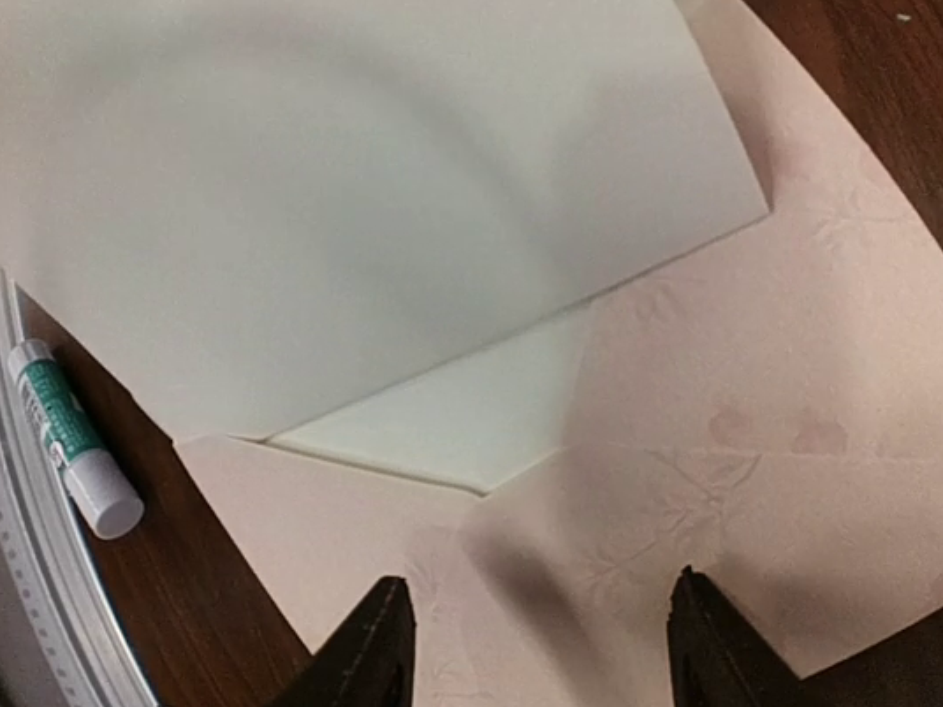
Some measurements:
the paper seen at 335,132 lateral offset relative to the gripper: 1.2 inches to the left
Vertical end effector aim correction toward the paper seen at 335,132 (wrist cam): up
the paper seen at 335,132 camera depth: 3.1 inches
